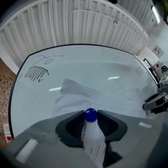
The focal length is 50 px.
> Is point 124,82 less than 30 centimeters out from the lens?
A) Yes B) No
A)
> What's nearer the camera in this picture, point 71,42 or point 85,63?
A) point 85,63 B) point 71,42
A)
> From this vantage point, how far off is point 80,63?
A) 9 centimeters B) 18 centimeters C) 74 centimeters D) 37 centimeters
B)
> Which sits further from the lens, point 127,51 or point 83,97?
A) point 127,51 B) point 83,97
A)
